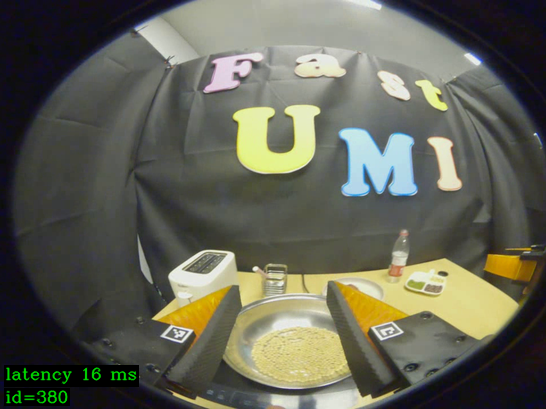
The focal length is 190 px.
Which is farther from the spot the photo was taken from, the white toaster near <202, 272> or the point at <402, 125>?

The point at <402, 125> is the farther one.

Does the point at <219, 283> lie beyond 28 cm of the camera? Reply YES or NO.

YES

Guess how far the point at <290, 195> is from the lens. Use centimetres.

Approximately 70.2 cm.

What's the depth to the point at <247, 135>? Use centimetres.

It's 69.1 cm away.

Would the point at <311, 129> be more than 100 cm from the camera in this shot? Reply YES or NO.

NO

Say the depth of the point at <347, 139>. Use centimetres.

Around 67.4 cm.

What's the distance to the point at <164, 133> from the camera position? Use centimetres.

That's 71.8 cm.

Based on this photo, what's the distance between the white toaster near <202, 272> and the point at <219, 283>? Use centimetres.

The distance is about 5.4 cm.

